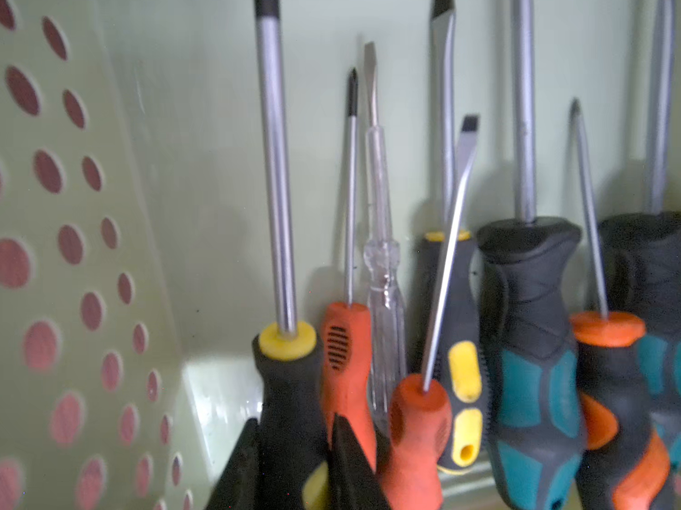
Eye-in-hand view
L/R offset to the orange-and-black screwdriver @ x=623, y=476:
Right by 113 mm
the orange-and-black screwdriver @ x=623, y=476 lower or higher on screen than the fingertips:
Lower
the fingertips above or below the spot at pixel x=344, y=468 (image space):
Above
